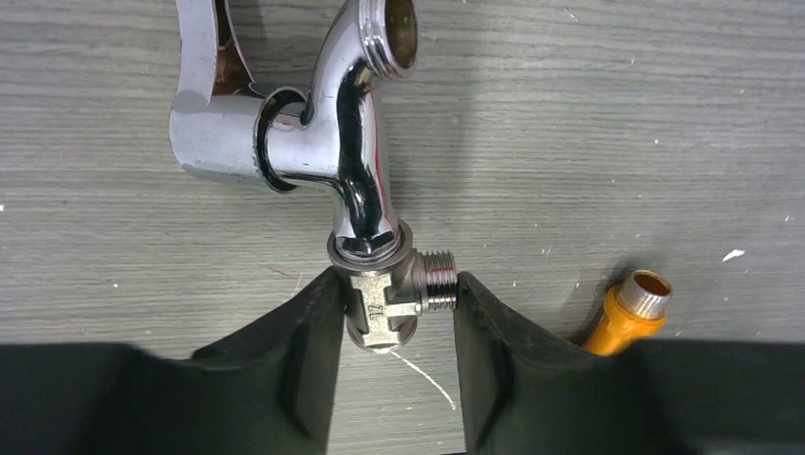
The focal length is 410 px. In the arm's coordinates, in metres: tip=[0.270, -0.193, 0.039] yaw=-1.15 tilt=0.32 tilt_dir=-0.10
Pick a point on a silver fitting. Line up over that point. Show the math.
Silver fitting: pixel (403, 286)
Spot straight below the gripper: (395, 279)
Gap right in the picture: about -0.001 m
Gap up in the picture: about 0.016 m
Picture right, in the arm's axes = (cos(yaw), sin(yaw)) = (cos(-1.15), sin(-1.15)) = (0.408, -0.913)
Picture up, in the arm's axes = (-sin(yaw), cos(yaw)) = (0.913, 0.408)
Move = gap right * picture right + gap up * picture up = -0.001 * (0.408, -0.913) + 0.016 * (0.913, 0.408) = (0.014, 0.007) m
Target = tip + move = (0.270, -0.193) + (0.014, 0.007) = (0.284, -0.186) m
Distance to move = sqrt(0.014^2 + 0.007^2) = 0.016 m
Already lined up (within 0.02 m)? 0.016 < 0.02, so yes
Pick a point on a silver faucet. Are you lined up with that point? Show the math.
Silver faucet: pixel (272, 137)
Spot straight below the gripper: (395, 279)
Gap right in the picture: about -0.032 m
Gap up in the picture: about 0.060 m
Picture right, in the arm's axes = (cos(yaw), sin(yaw)) = (cos(-1.15), sin(-1.15)) = (0.408, -0.913)
Picture up, in the arm's axes = (-sin(yaw), cos(yaw)) = (0.913, 0.408)
Move = gap right * picture right + gap up * picture up = -0.032 * (0.408, -0.913) + 0.060 * (0.913, 0.408) = (0.042, 0.054) m
Target = tip + move = (0.270, -0.193) + (0.042, 0.054) = (0.312, -0.139) m
Distance to move = sqrt(0.042^2 + 0.054^2) = 0.068 m
Lined up (within 0.02 m)? 0.068 >= 0.02, so no
